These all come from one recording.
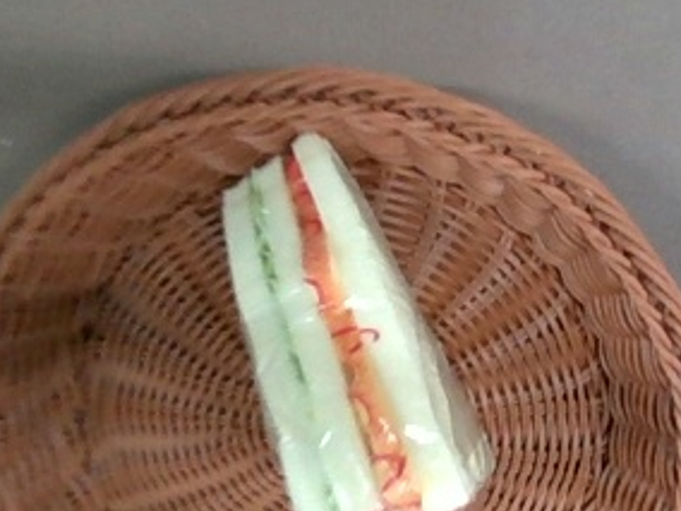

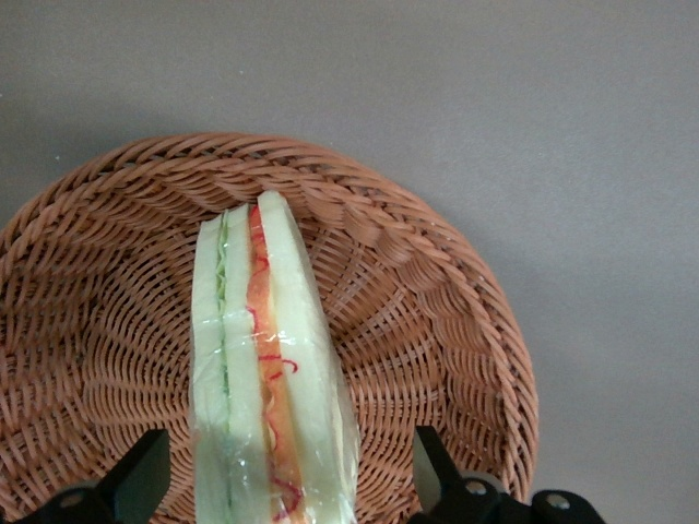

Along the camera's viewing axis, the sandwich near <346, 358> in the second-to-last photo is 29.5 centimeters out.
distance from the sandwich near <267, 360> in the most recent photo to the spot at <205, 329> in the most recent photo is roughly 3.3 centimeters
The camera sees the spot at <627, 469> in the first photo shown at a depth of 36.2 centimeters.
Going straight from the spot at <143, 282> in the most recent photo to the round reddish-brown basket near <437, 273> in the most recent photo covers 16.0 centimeters.
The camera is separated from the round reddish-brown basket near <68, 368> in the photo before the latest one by 39.9 centimeters.
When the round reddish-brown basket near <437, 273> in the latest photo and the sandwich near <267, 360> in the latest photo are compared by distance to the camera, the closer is the sandwich.
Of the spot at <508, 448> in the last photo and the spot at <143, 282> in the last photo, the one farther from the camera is the spot at <143, 282> in the last photo.
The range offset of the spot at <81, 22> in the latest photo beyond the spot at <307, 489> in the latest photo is 8.2 centimeters.
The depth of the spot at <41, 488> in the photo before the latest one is 39.8 centimeters.
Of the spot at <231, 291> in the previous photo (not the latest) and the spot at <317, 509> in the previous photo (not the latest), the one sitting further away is the spot at <231, 291> in the previous photo (not the latest).
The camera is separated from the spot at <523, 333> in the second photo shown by 24.8 centimeters.
